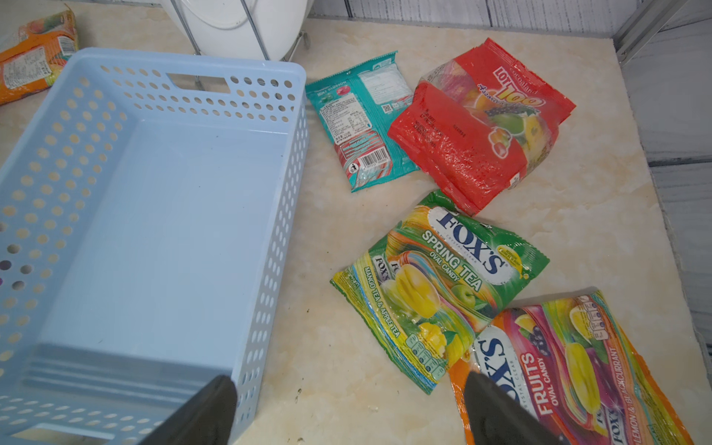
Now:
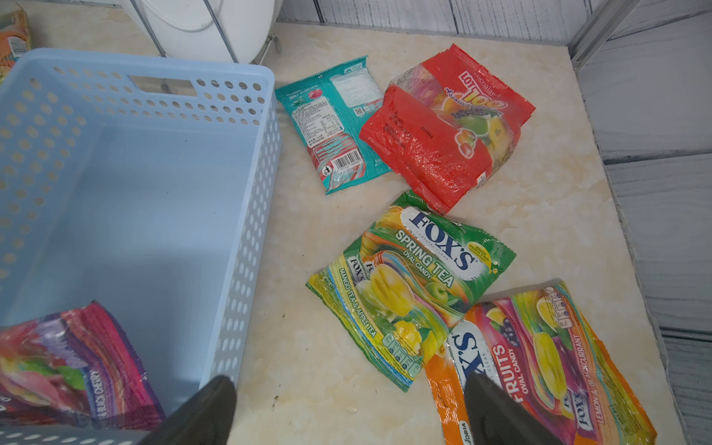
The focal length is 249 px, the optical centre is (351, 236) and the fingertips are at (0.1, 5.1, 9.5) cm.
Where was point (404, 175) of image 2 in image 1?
[432, 175]
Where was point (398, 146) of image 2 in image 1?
[427, 144]
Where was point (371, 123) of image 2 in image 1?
[400, 121]
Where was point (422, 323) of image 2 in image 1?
[448, 326]
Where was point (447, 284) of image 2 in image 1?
[475, 287]
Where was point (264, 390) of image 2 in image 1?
[288, 382]
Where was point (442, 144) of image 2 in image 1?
[474, 143]
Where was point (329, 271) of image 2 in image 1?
[354, 269]
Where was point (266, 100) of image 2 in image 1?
[297, 97]
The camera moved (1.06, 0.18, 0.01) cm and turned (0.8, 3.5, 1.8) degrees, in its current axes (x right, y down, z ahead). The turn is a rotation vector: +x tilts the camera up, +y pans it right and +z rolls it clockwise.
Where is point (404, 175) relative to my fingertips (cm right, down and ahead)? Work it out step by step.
Same point in image 1: (432, 175)
Lens distortion: small
With the camera's turn undone = (432, 175) rotated by (-0.8, -3.5, -1.8) degrees = (413, 177)
Parallax in x = 413 - 404 = 9 px, too small to triangulate
Depth ≈ 28.3 cm
Right of the camera ≈ 6.0 cm
Down from the camera ≈ -6.4 cm
Offset = (right, down, depth) - fingertips = (6.0, -6.4, 28.3) - (0.1, 5.1, 9.5) = (5.9, -11.5, 18.8) cm
Between the fingers? no
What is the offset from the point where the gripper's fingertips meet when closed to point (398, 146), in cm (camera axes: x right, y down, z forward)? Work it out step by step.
Same point in image 1: (427, 144)
Lens distortion: small
With the camera's turn undone = (427, 144) rotated by (-0.8, -3.5, -1.8) degrees = (408, 147)
Parallax in x = 408 - 398 = 10 px
Pixels from centre = 408 - 351 = 57 px
Depth = (focal length · move right - pixels from centre · move ahead) / parallax = (249 · 1.06 - 57 · 0.01) / 10 = (263.94 - 0.57) / 10 = 263.37 / 10 = 26.3 cm
Right of the camera ≈ 5.0 cm
Down from the camera ≈ -8.9 cm
Offset = (right, down, depth) - fingertips = (5.0, -8.9, 26.3) - (0.1, 5.1, 9.5) = (4.9, -14.0, 16.8) cm
Between the fingers? no
